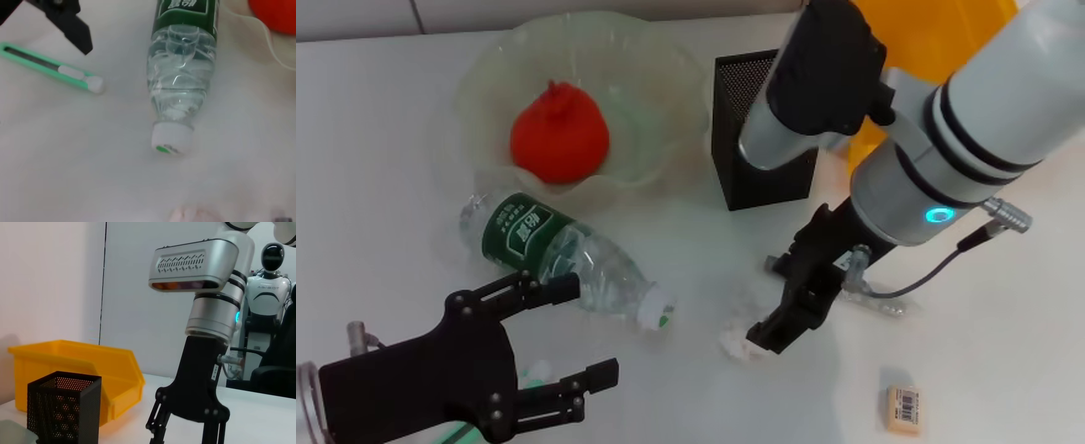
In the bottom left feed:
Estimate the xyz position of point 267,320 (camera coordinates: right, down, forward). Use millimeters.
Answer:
(941, -104, 2181)

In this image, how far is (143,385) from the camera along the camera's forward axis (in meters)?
0.55

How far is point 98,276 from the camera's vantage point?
0.84 m

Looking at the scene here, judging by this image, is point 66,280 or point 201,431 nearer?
point 201,431

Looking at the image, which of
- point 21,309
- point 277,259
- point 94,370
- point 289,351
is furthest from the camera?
point 277,259

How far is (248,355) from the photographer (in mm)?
2308

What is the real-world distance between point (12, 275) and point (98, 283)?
311mm

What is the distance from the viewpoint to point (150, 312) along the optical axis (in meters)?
0.83

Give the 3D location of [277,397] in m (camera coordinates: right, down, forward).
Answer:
(0.335, 0.161, 0.723)

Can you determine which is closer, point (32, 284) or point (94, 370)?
point (94, 370)

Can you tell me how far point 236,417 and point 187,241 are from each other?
0.48 meters

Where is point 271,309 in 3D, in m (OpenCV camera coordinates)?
(0.957, -0.186, 2.148)

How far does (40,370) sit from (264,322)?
2.04m

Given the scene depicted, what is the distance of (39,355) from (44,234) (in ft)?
0.97

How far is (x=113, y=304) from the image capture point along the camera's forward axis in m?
0.86

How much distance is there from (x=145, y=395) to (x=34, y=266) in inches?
14.85

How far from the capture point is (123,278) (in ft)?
2.77

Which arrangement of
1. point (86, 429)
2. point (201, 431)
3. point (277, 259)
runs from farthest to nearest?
point (277, 259) > point (201, 431) > point (86, 429)

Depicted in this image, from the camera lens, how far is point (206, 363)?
11.78 inches

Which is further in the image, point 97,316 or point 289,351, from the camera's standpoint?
point 289,351

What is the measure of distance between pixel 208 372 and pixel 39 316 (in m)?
0.46

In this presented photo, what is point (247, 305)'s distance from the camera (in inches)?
89.70

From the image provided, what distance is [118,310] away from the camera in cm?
85.9
